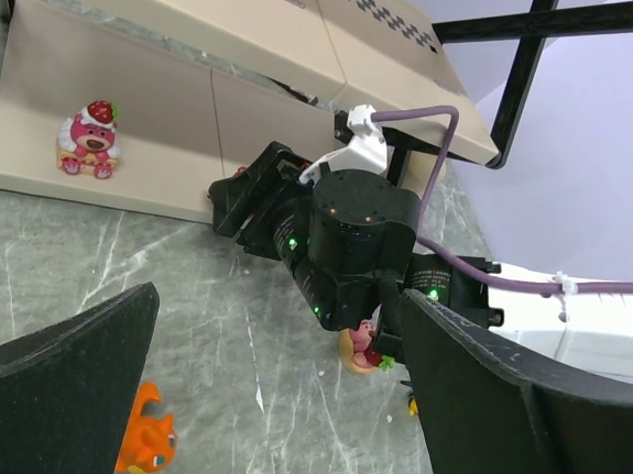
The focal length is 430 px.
(1) Is the orange toy at (149, 444) rightward of where the gripper currently is?
A: No
B: Yes
Solution: A
